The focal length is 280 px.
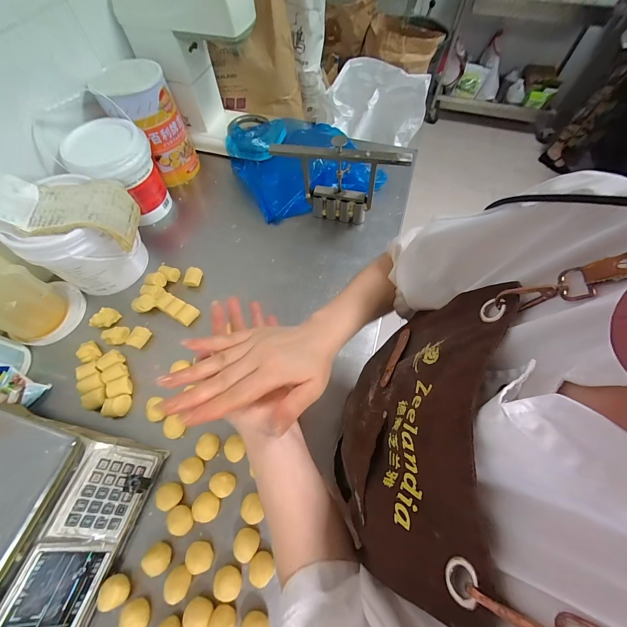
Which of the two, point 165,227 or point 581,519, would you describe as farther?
point 165,227

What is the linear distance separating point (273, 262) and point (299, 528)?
0.625m

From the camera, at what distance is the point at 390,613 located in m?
0.200

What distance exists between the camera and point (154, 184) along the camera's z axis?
0.751 metres

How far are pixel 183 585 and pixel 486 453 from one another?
1.754 ft

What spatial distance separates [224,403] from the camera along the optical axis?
0.253 m

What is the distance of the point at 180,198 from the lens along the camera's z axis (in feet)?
2.870

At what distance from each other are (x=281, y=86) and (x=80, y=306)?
0.926 meters

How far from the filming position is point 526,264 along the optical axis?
0.729 ft

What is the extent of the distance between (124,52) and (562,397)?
112.6cm

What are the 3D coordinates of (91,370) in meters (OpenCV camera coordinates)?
(-0.474, 0.123, 0.605)

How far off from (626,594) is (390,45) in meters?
2.069

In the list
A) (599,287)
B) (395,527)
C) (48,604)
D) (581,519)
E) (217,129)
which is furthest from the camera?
(217,129)

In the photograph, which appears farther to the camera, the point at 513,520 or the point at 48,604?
the point at 48,604

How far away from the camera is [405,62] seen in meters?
1.519

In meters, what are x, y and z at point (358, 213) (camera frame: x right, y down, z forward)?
(0.125, -0.281, 0.795)

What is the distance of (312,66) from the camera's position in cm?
120.9

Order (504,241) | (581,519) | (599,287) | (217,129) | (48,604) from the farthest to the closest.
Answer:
1. (217,129)
2. (48,604)
3. (504,241)
4. (599,287)
5. (581,519)

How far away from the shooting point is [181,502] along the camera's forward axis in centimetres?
50.8

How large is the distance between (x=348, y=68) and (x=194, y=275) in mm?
1039

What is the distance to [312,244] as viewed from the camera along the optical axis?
2.614 ft

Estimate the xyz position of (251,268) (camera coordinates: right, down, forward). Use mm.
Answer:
(-170, -125, 780)

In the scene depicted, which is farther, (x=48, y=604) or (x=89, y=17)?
(x=89, y=17)
